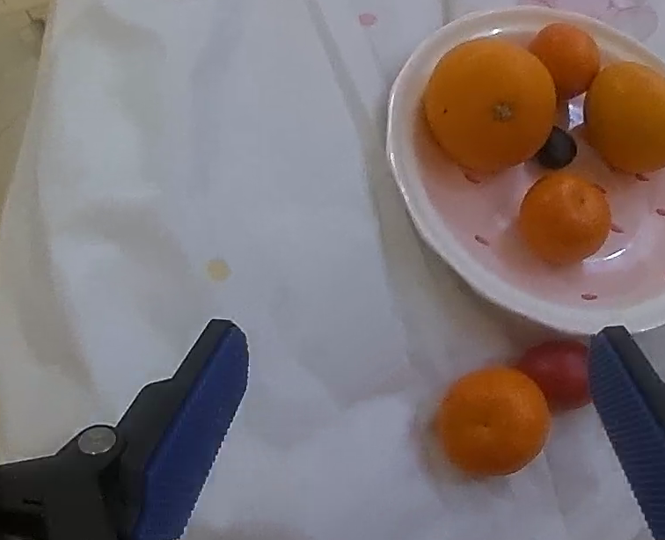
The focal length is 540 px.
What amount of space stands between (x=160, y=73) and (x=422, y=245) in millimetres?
152

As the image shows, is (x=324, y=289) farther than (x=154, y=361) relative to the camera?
Yes

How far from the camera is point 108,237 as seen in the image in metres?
0.22

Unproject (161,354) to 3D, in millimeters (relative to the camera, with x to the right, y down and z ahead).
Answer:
(-69, 35, 210)

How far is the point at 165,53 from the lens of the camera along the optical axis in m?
0.25

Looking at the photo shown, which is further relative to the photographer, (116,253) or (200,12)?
(200,12)

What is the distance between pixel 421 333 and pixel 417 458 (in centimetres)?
5.3

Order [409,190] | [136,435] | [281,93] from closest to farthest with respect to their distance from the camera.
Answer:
[136,435]
[409,190]
[281,93]

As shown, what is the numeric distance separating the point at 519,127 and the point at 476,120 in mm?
20

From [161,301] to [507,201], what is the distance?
17.0 centimetres

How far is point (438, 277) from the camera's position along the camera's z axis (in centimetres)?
23.4

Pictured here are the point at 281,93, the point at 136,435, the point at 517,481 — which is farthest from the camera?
the point at 281,93

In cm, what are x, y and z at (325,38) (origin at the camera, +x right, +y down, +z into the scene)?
(-0.6, -12.3, 27.2)

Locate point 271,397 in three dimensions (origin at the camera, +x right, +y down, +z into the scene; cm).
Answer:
(-2.5, 5.1, 21.4)

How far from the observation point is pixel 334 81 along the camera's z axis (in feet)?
0.87

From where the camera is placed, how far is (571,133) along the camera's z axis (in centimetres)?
27.1

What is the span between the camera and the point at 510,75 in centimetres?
21.8

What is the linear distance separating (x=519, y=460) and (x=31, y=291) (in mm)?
231

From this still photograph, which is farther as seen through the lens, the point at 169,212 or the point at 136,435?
the point at 169,212

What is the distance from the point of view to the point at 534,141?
22.8cm

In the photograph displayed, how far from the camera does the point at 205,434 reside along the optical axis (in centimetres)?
9.7

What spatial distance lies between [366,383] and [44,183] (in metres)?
0.18

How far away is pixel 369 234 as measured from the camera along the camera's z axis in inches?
9.42
